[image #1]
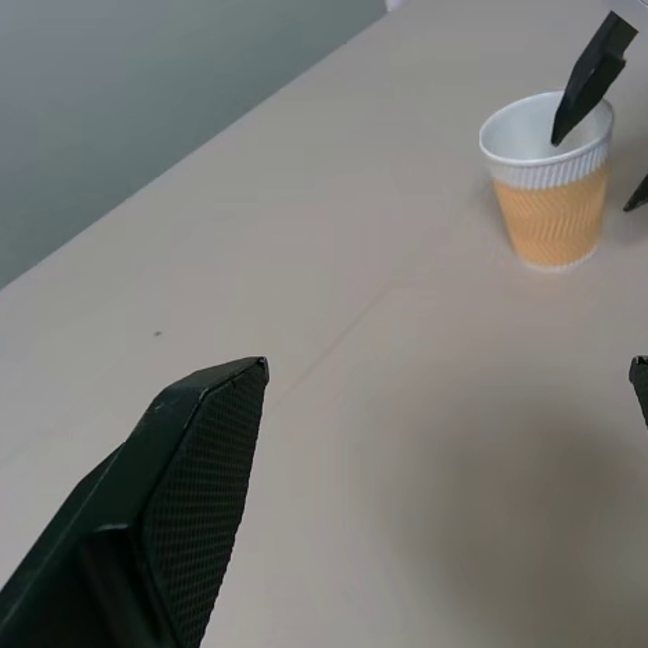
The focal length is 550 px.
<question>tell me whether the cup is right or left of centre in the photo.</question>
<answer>Right.</answer>
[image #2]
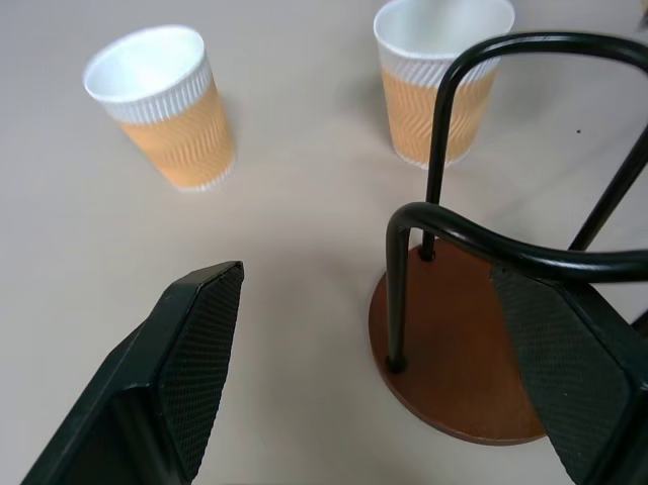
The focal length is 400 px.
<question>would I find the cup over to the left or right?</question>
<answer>Left.</answer>
